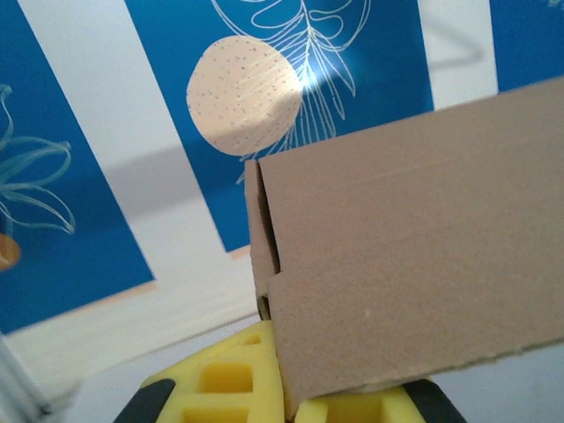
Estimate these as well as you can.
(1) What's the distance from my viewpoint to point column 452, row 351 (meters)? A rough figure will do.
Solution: Around 0.06 m
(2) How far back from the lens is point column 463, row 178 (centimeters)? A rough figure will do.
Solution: Around 13 cm
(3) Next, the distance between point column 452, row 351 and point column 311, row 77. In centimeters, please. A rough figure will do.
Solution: Around 53 cm
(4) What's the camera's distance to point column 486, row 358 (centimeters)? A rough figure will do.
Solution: Around 6 cm
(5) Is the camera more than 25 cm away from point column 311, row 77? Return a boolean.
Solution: True
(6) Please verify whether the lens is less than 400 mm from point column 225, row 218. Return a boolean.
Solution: False
